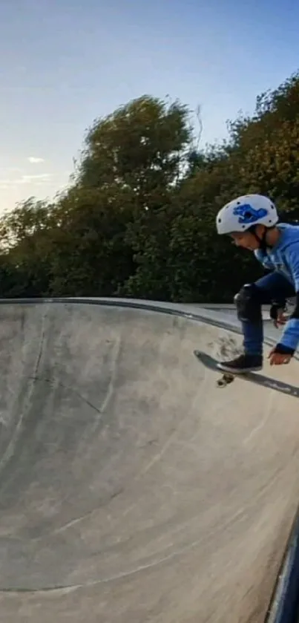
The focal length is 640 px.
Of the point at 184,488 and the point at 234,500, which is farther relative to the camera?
the point at 184,488

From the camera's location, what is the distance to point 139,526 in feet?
12.8

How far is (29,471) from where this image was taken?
5605 millimetres

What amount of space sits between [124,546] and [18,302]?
5.45 meters

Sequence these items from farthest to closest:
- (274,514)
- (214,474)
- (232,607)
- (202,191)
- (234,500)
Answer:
(202,191) → (214,474) → (234,500) → (274,514) → (232,607)

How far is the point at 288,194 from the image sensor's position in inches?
636

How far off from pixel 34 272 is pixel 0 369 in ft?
55.4

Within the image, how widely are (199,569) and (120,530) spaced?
4.39 feet

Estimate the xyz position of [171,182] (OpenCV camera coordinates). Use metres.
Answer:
(0.79, -4.57, 22.80)

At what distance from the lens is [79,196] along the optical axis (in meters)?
22.6

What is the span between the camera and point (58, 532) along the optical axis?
14.6 feet

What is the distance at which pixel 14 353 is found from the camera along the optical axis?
308 inches

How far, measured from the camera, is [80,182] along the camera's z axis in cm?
2402

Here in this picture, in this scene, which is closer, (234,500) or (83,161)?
(234,500)

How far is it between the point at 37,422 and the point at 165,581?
12.2 feet

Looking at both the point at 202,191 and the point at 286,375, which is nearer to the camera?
the point at 286,375

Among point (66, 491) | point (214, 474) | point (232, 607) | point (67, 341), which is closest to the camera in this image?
point (232, 607)

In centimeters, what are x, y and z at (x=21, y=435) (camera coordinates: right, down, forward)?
(-126, 122, 634)

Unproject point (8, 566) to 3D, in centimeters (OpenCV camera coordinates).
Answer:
(-91, 165, 418)

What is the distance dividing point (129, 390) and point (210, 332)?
3.18ft

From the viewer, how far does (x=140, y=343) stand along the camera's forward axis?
21.4 ft

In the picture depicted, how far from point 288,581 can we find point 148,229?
19.0 metres

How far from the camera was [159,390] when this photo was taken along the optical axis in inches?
224
